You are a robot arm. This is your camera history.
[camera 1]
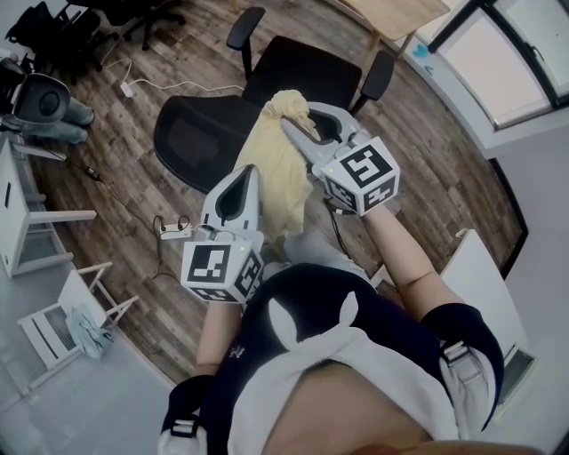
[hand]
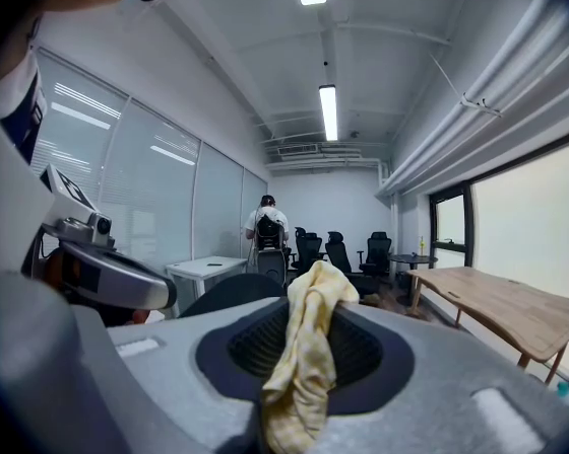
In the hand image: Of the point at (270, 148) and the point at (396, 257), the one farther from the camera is the point at (270, 148).
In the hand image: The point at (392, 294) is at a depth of 2.44 metres.
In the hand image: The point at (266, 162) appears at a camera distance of 4.23 metres.
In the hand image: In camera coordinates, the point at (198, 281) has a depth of 1.44 metres.
